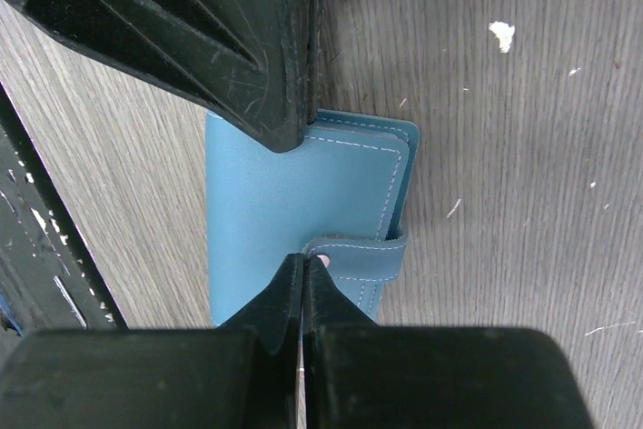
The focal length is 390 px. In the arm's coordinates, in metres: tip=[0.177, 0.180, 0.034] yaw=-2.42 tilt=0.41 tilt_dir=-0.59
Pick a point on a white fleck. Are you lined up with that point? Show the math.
White fleck: at (499, 28)
Where the gripper would land: (309, 228)
Offset right in the picture ≈ 0.063 m
Offset up in the picture ≈ 0.081 m
Picture right, in the arm's axes = (cos(yaw), sin(yaw)) = (cos(-2.42), sin(-2.42)) = (-0.751, -0.661)
Picture up, in the arm's axes = (-sin(yaw), cos(yaw)) = (0.661, -0.751)
Move = offset right × picture right + offset up × picture up = 0.063 × (-0.751, -0.661) + 0.081 × (0.661, -0.751) = (0.006, -0.102) m
Goal = tip + move = (0.177, 0.180) + (0.006, -0.102) = (0.183, 0.078) m
Length of the move = √(0.006² + (-0.102)²) = 0.102 m
Lined up (within 0.02 m)? 0.102 ≥ 0.02, so no
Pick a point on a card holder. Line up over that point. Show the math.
Card holder: at (310, 199)
Where the gripper would land: (309, 228)
Offset right in the picture ≈ 0.003 m
Offset up in the picture ≈ 0.024 m
Picture right, in the arm's axes = (cos(yaw), sin(yaw)) = (cos(-2.42), sin(-2.42)) = (-0.751, -0.661)
Picture up, in the arm's axes = (-sin(yaw), cos(yaw)) = (0.661, -0.751)
Move = offset right × picture right + offset up × picture up = 0.003 × (-0.751, -0.661) + 0.024 × (0.661, -0.751) = (0.014, -0.020) m
Goal = tip + move = (0.177, 0.180) + (0.014, -0.020) = (0.191, 0.160) m
Length of the move = √(0.014² + (-0.020)²) = 0.024 m
Lined up before moving (within 0.02 m)? 0.024 ≥ 0.02, so no
